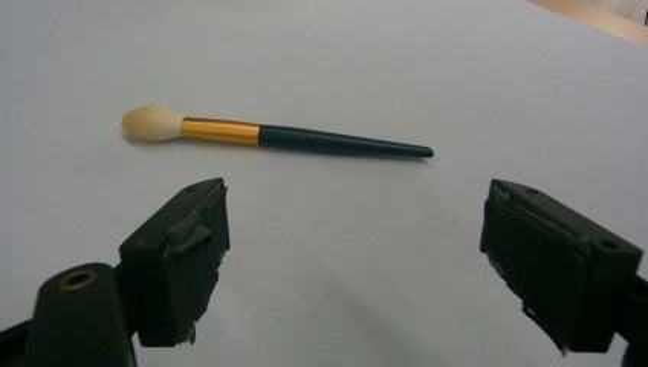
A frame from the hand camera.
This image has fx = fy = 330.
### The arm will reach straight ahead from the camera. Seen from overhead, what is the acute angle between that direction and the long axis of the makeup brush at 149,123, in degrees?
Approx. 86°.

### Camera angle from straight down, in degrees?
Approx. 35°.

